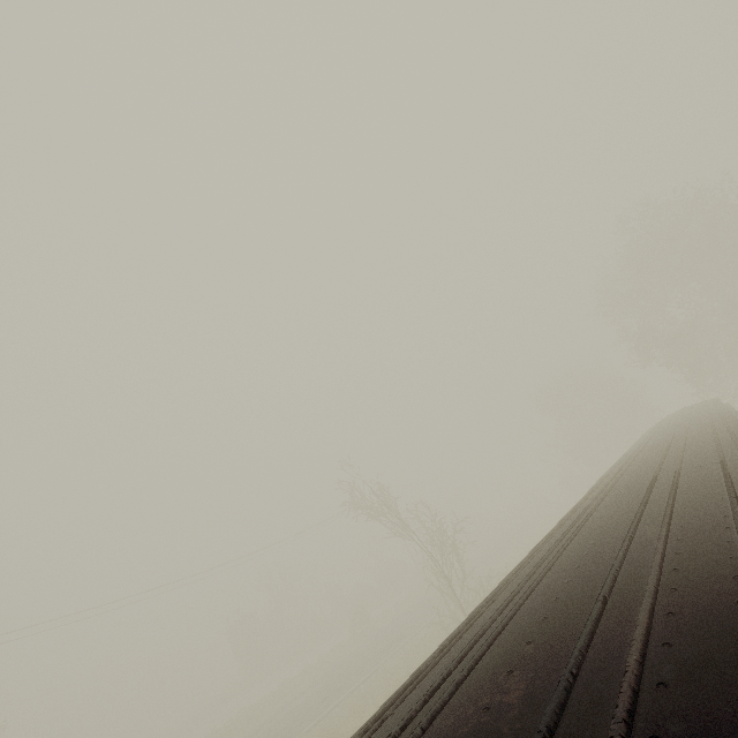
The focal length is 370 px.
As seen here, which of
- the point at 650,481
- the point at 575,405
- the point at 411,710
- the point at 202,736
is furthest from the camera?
the point at 575,405

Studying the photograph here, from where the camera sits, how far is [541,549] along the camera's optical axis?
18.3 feet

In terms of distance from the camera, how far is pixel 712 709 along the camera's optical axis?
1.46 meters

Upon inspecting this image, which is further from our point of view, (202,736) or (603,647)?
(202,736)

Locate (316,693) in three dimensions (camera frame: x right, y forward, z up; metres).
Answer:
(-3.33, 23.39, -20.58)

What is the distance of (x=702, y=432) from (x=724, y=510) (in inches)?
261

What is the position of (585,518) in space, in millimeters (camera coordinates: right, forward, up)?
(3104, 5297, -2144)

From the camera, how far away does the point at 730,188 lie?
2533 centimetres

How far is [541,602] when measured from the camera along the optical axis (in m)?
3.10

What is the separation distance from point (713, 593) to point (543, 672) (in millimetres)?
1152

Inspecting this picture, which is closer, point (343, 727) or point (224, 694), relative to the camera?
point (343, 727)

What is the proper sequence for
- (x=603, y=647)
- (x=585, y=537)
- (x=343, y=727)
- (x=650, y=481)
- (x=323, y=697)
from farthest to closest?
(x=323, y=697) > (x=343, y=727) > (x=650, y=481) > (x=585, y=537) > (x=603, y=647)

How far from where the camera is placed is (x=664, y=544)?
10.2ft

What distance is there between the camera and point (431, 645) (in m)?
21.8

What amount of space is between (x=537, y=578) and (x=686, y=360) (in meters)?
31.2

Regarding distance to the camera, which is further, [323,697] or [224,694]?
[224,694]
